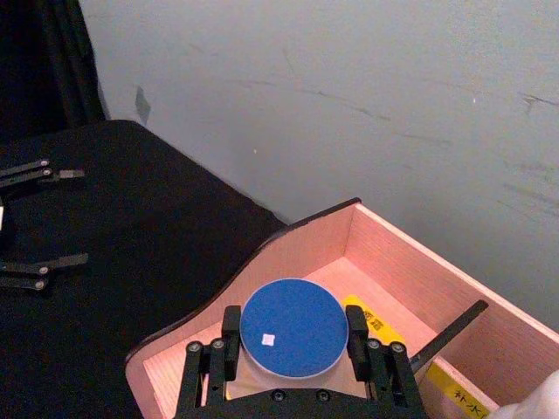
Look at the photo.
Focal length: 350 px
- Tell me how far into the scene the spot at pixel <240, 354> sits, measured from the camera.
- Maybe 14.3 cm.
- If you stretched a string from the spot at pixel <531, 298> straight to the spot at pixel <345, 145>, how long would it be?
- About 20.2 cm, straight-line.
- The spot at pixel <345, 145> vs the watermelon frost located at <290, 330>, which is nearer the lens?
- The watermelon frost located at <290, 330> is the nearer one.
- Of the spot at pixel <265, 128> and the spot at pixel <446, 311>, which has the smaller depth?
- The spot at pixel <446, 311> is closest.
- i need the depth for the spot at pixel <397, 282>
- Roughly 25.0 cm.
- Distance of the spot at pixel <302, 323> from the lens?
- 14.7 cm, roughly.
